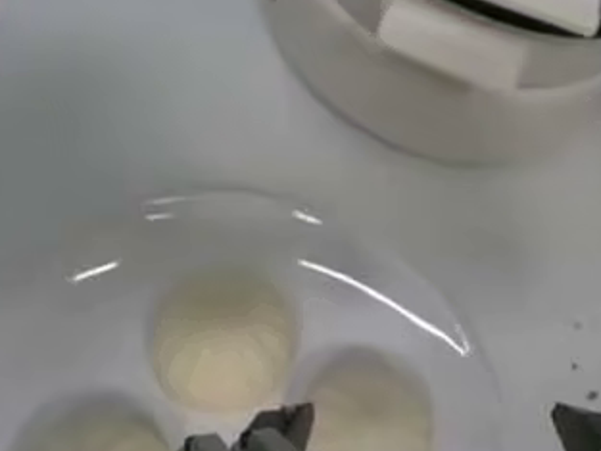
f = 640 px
The steamer near (496, 29) — depth? Give it in cm. 32.1 centimetres
Estimate the distance between the camera and the baozi near (227, 338). Give it in cm. 37.4 centimetres
Give me the range from the camera to pixel (580, 250). Give it in cm. 43.9 centimetres
For the log: distance between pixel (580, 250) and the steamer near (496, 29)? Give it in cm. 19.7 centimetres
